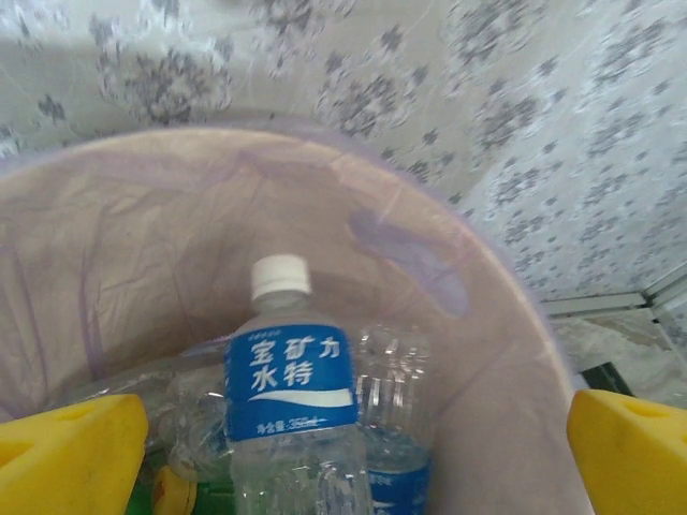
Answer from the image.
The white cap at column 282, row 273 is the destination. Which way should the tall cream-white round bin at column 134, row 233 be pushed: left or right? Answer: Right.
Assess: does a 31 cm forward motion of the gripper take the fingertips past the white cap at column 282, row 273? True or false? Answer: True.
